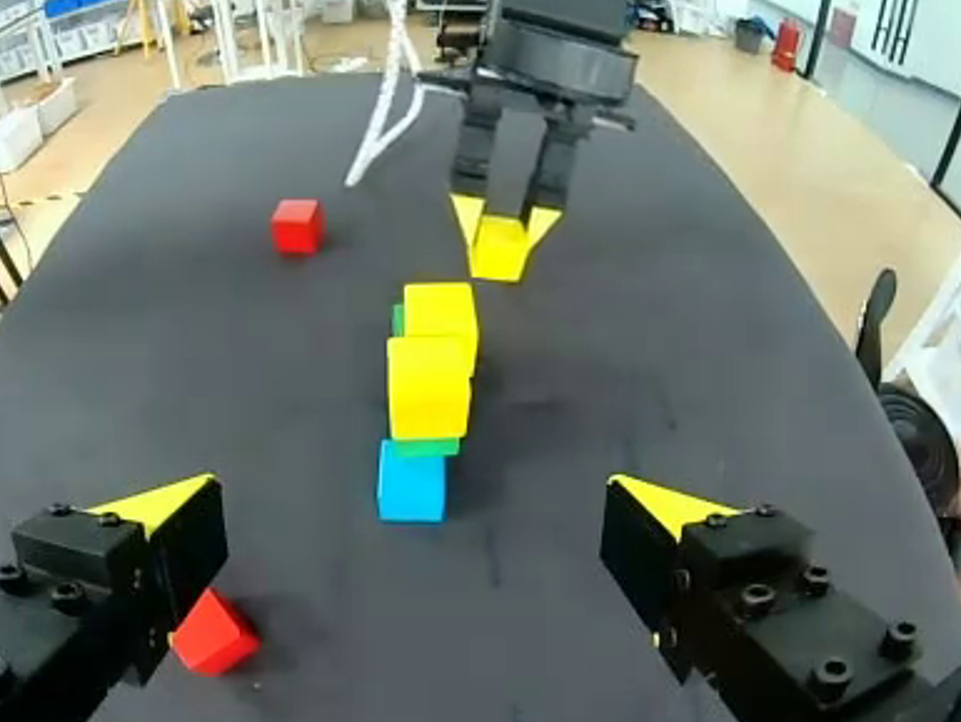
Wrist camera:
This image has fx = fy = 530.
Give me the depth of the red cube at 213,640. 0.167 m
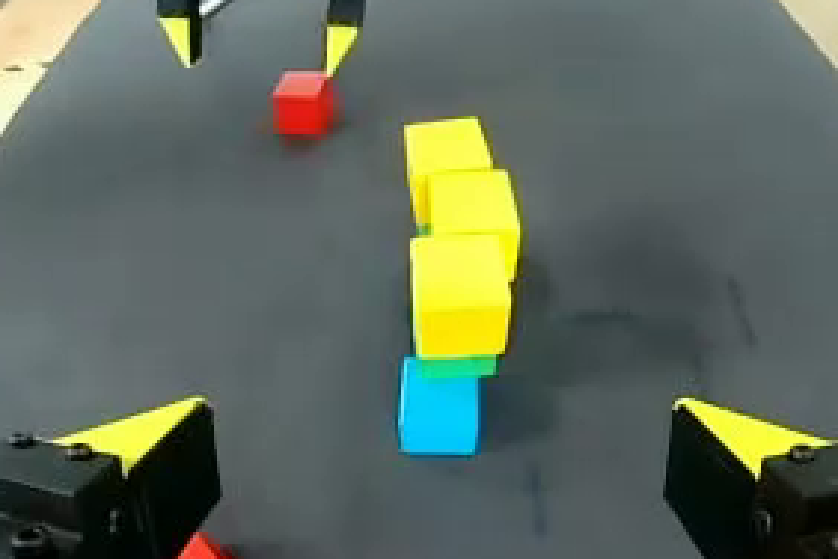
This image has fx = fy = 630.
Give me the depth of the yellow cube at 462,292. 0.193 m
